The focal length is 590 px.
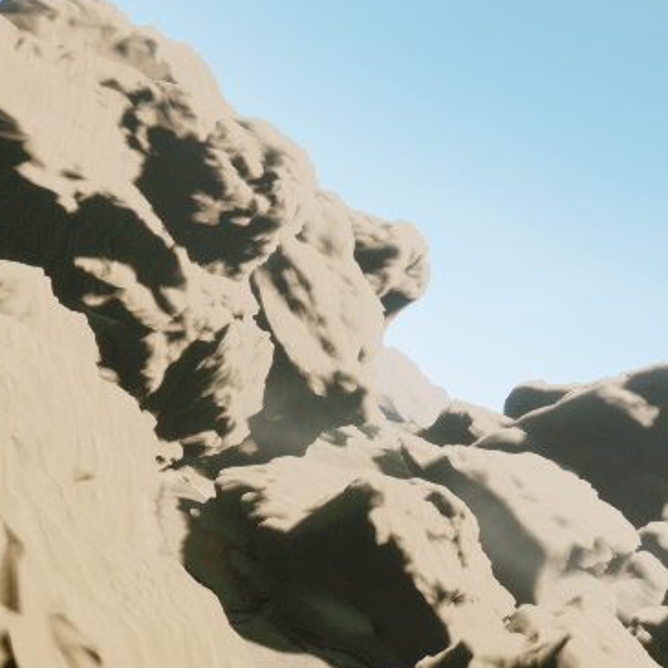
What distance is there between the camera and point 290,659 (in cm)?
3853

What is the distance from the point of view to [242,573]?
150 ft

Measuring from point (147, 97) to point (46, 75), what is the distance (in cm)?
954

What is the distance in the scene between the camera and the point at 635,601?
71029 millimetres

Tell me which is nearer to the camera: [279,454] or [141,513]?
[141,513]

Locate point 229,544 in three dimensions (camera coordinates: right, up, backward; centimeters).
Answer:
(-803, -1707, -4949)

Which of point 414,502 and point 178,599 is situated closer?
point 178,599

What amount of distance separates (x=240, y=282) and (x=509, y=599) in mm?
43606

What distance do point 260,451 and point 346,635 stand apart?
3675 centimetres

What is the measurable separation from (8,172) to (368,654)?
155ft

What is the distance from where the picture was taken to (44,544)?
15.5 metres

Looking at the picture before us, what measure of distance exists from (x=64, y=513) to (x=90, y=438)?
41.3ft

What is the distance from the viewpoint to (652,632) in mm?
42397

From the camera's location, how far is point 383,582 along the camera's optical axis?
4641cm

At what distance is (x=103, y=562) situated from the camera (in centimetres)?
1693

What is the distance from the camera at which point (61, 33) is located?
60.0 metres

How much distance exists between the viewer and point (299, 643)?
40870 millimetres

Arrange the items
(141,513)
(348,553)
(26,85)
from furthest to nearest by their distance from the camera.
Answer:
(26,85) → (348,553) → (141,513)

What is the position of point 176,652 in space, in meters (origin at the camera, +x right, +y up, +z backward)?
(-3.79, -7.97, -15.49)

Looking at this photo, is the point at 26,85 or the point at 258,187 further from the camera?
the point at 258,187

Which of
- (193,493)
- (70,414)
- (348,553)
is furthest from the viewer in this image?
(193,493)

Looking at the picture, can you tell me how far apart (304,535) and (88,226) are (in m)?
33.5

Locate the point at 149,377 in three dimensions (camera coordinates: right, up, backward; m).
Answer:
(-16.55, -4.04, -57.28)
